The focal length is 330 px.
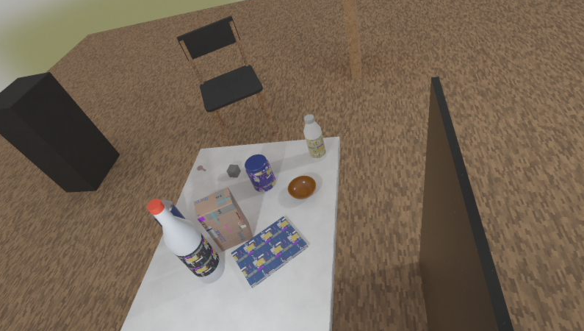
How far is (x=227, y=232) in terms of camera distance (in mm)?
886

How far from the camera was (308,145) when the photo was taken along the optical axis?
1048mm

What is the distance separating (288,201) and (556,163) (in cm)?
177.0

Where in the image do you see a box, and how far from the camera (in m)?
(223, 219), 0.850 m

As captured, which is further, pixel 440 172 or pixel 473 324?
pixel 440 172

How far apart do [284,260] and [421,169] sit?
1.520 meters

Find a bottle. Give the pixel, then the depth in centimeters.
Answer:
(314, 139), 101.5 centimeters

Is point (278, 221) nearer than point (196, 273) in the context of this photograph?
No

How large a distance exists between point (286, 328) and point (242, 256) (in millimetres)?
221

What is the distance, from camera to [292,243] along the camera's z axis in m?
0.885

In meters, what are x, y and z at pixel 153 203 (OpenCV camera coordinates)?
(-0.290, 0.080, 0.692)

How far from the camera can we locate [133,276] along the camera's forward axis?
6.791 feet

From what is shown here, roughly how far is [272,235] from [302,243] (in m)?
0.088

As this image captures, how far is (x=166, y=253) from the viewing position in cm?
97.5

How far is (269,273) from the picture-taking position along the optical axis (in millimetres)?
849

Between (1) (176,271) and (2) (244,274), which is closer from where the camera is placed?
(2) (244,274)

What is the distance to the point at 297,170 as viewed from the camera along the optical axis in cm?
107.9

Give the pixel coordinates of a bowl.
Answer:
[302,187]

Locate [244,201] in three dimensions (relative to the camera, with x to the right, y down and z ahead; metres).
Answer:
(-0.149, 0.112, 1.042)

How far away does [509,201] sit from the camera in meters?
1.830

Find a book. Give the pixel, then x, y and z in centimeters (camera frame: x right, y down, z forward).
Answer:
[268,251], at (-6.4, 22.8, 88.5)
